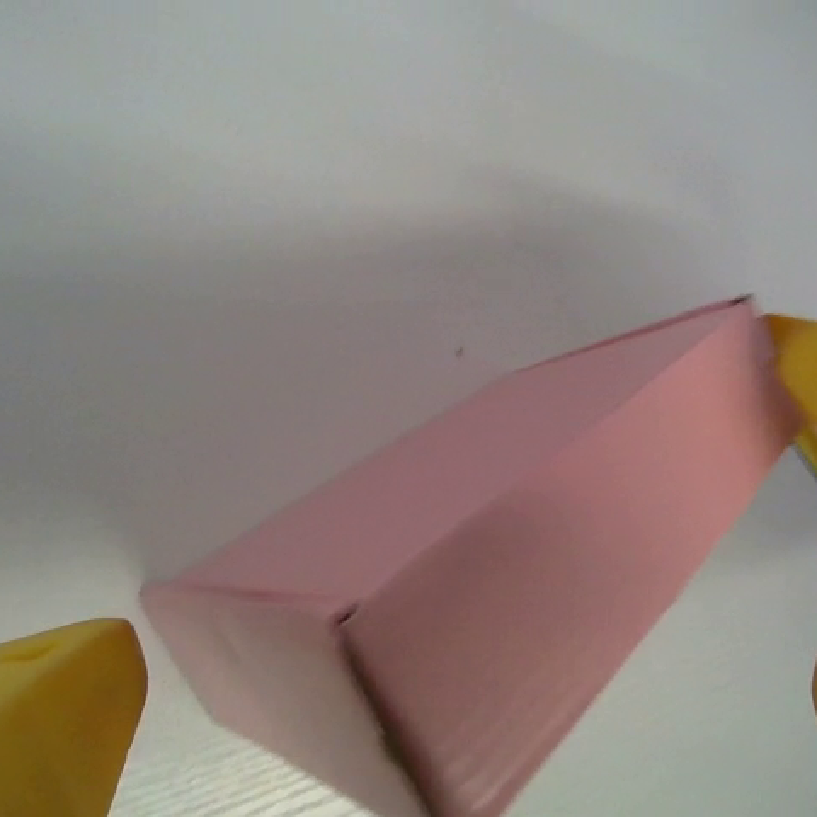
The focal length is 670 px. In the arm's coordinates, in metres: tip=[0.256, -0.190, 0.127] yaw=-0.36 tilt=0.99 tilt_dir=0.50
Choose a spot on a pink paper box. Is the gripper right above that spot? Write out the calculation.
Pink paper box: pixel (411, 634)
Spot straight below the gripper: (463, 651)
Offset right in the picture: about -0.010 m
Offset up in the picture: about 0.003 m
Picture right, in the arm's axes = (cos(yaw), sin(yaw)) = (cos(-0.36), sin(-0.36)) = (0.936, -0.352)
Picture up, in the arm's axes = (-sin(yaw), cos(yaw)) = (0.352, 0.936)
Move = offset right * picture right + offset up * picture up = -0.010 * (0.936, -0.352) + 0.003 * (0.352, 0.936) = (-0.008, 0.006) m
New position = tip + move = (0.256, -0.190) + (-0.008, 0.006) = (0.248, -0.184) m
Length of the move = sqrt((-0.008)^2 + 0.006^2) = 0.010 m
Lined up (within 0.02 m)? 0.010 < 0.02, so yes
